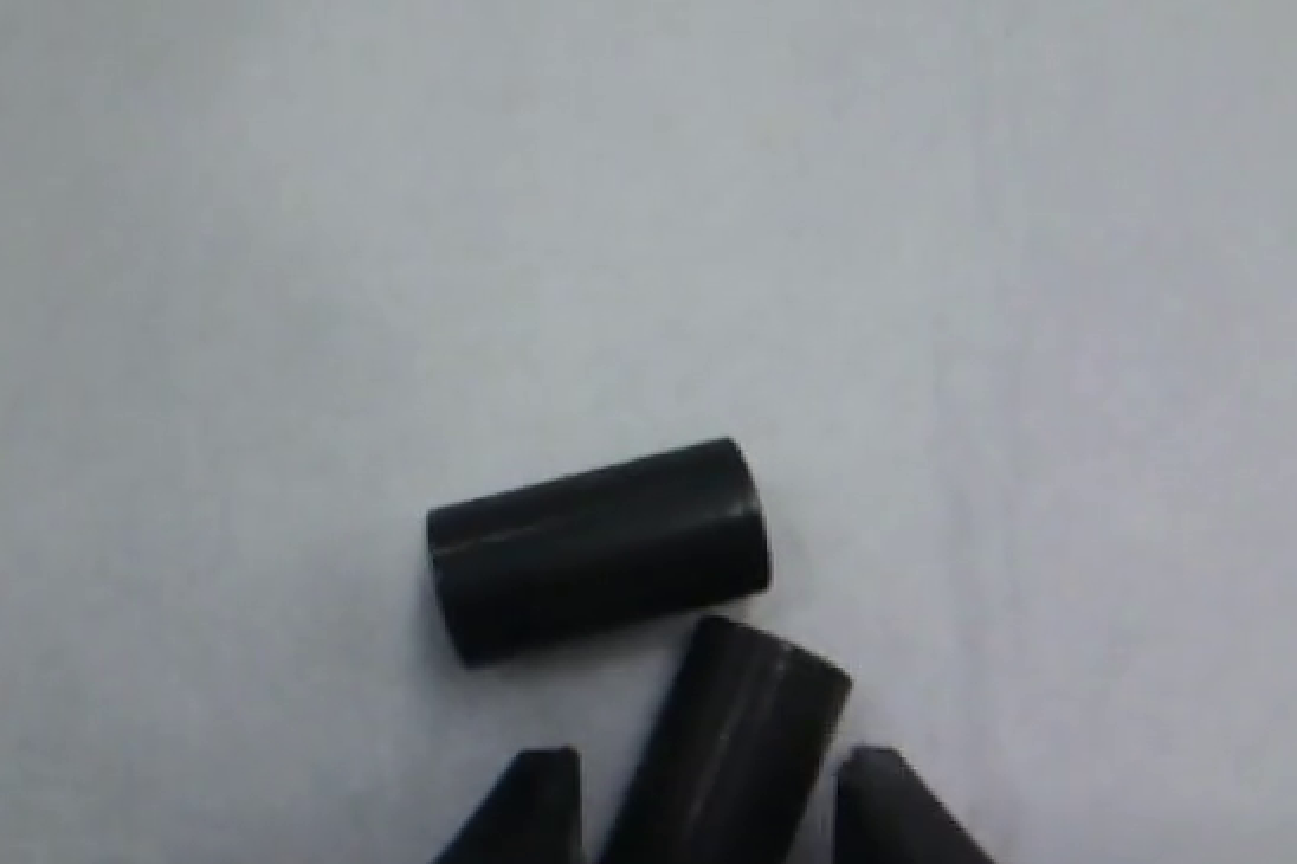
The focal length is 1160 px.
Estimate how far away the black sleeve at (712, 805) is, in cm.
12.2
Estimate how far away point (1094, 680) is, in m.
0.142
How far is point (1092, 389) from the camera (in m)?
0.148
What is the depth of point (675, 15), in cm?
15.0
